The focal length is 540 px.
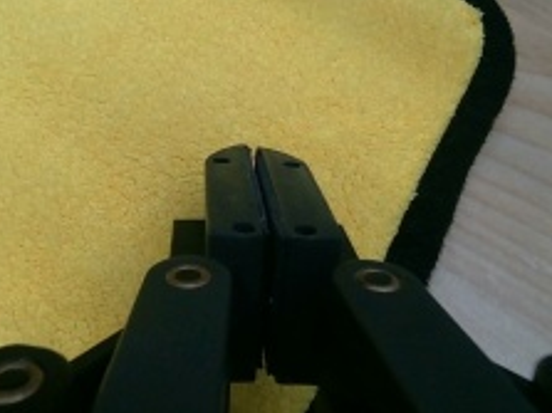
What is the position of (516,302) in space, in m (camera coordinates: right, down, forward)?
(0.049, 0.020, 0.120)

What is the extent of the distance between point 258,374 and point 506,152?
0.09 m

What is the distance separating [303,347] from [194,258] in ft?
0.07

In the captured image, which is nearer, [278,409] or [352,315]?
[352,315]

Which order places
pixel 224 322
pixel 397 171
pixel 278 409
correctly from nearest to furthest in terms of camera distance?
1. pixel 224 322
2. pixel 278 409
3. pixel 397 171

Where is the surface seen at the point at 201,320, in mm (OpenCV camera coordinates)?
(-8, 13, 60)

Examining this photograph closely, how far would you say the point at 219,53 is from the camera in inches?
4.54

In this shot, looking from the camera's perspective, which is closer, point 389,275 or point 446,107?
point 389,275

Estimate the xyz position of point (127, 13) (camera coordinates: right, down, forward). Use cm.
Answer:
(-3.4, -4.4, 11.7)

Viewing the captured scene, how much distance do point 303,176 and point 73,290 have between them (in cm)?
4.2

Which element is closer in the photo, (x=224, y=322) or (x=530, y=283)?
(x=224, y=322)

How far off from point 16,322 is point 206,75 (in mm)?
61

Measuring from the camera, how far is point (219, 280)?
6.7cm

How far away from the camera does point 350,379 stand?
0.07m

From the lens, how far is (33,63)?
0.343 feet

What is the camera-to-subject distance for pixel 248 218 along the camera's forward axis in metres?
0.08

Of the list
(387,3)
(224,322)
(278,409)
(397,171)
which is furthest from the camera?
(387,3)

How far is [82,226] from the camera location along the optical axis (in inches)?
3.59

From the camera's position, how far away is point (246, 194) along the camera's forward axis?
83 millimetres

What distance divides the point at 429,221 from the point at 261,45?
5.2cm

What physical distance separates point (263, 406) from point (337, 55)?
0.247 feet

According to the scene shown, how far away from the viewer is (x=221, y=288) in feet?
0.22

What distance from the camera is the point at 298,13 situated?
126mm
